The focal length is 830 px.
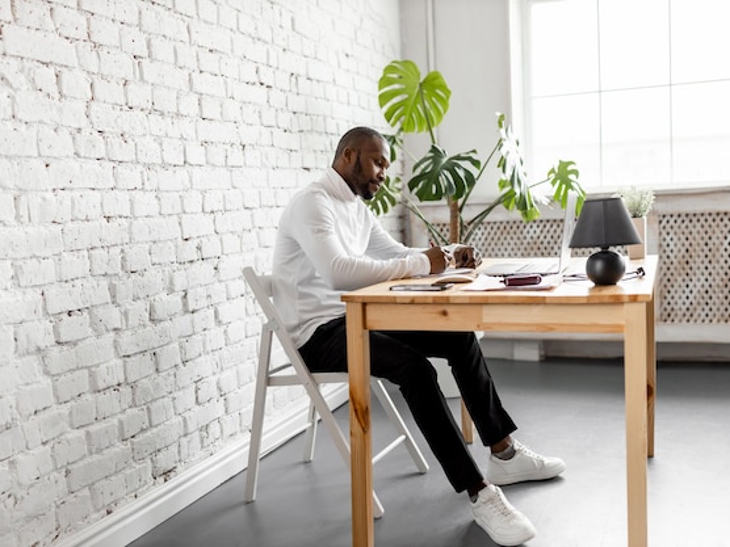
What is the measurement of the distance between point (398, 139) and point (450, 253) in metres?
1.41

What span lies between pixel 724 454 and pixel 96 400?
220 centimetres

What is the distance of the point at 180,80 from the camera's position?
283cm

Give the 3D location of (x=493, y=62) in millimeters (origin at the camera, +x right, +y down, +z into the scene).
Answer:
(751, -1241, 4843)

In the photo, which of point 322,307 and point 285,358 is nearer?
point 322,307

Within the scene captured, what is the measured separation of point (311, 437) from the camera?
3.17 metres

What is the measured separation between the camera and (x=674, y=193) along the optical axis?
14.5 feet

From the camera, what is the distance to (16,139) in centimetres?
214

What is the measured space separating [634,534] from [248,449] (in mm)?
1514

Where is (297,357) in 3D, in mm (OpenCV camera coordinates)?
(-217, 270, 2660)

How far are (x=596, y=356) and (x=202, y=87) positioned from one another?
116 inches

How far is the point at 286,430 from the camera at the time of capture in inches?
137

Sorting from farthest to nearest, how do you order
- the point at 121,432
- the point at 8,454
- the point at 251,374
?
the point at 251,374
the point at 121,432
the point at 8,454

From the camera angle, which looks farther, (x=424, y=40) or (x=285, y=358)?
(x=424, y=40)

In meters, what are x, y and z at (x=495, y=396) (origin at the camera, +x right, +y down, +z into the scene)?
(0.44, 0.41, 2.77)

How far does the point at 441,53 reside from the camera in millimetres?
4946

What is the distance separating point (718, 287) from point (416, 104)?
192cm

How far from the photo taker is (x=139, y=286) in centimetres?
261

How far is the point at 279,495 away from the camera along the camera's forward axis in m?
2.86

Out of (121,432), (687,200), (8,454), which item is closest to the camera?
(8,454)

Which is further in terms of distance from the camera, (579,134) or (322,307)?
(579,134)

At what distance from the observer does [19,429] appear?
7.05 feet

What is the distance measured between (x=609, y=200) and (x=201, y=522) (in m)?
1.61
